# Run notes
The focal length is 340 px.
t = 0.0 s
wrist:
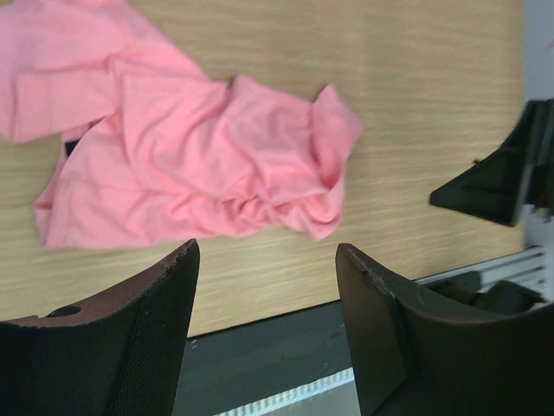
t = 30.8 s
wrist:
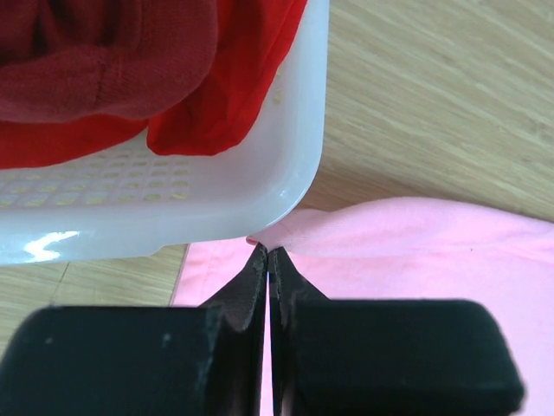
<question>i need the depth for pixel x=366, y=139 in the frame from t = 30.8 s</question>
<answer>approx. 24.5 cm</answer>
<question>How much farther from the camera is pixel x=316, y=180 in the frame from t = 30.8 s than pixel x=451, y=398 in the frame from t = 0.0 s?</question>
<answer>18.0 cm</answer>
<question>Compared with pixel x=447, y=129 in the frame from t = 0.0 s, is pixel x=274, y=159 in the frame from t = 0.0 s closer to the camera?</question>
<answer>yes</answer>
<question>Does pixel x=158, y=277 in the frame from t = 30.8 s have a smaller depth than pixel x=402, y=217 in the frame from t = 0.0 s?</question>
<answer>yes</answer>
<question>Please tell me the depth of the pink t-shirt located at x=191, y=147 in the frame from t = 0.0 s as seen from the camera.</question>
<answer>approx. 37.3 cm</answer>
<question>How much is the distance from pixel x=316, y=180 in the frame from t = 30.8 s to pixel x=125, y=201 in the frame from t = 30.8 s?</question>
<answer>approx. 14.4 cm</answer>
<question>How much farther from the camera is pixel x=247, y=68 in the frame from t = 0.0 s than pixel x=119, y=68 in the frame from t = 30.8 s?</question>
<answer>34.4 cm</answer>
